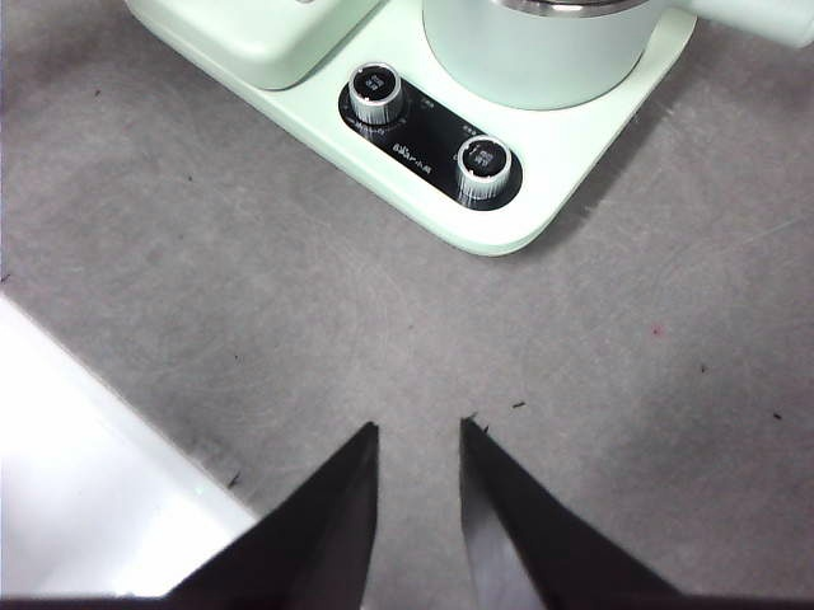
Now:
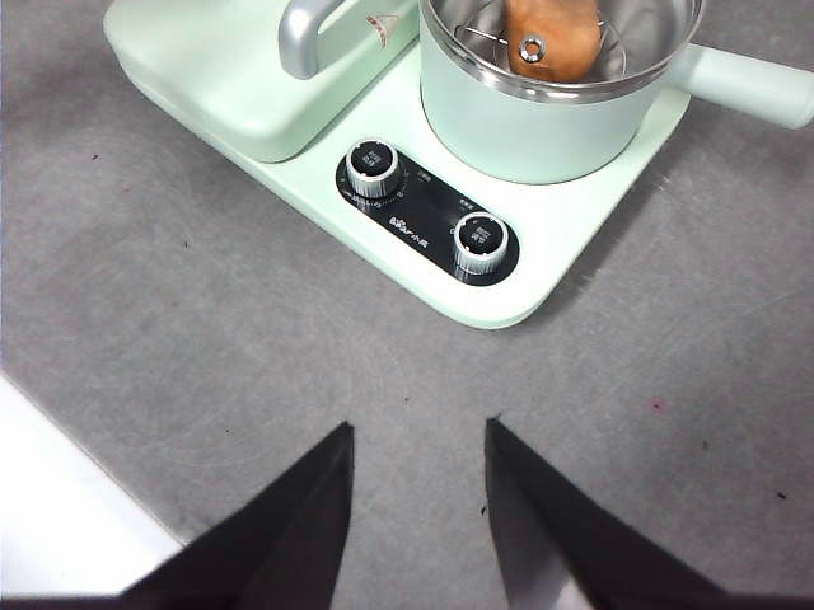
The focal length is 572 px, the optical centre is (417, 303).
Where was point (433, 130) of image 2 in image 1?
[435, 57]
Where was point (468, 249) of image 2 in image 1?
[472, 172]
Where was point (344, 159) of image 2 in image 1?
[346, 85]
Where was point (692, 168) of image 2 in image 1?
[696, 100]
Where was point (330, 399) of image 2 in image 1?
[335, 327]
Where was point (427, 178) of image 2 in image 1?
[431, 105]
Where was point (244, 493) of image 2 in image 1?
[254, 416]
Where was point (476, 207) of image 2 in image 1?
[479, 133]
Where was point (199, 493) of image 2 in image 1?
[210, 416]
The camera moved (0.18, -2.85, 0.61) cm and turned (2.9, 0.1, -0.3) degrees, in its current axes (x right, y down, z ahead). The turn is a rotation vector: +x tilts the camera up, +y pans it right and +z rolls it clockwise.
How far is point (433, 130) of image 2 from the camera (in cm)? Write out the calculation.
Match in image 1: (435, 57)
Lens distortion: small
Corrected for the turn = (435, 57) rotated by (-2.9, -0.1, 0.3) degrees = (435, 91)
Parallax in y = 91 - 130 = -39 px
Pixels from centre = 91 - 303 = -212 px
Depth = (focal length · move down - pixels from centre · move ahead) / parallax = (572 · (-2.85) - (-212) · 0.61) / (-39) = (-1630.2 - (-129.32)) / (-39) = -1500.88 / (-39) = 38.5 cm
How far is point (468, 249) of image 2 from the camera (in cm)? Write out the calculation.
Match in image 1: (472, 172)
Lens distortion: small
Corrected for the turn = (472, 172) rotated by (-2.9, -0.1, 0.3) degrees = (471, 202)
Parallax in y = 202 - 249 = -47 px
Pixels from centre = 202 - 303 = -101 px
Depth = (focal length · move down - pixels from centre · move ahead) / parallax = (572 · (-2.85) - (-101) · 0.61) / (-47) = (-1630.2 - (-61.61)) / (-47) = -1568.59 / (-47) = 33.4 cm
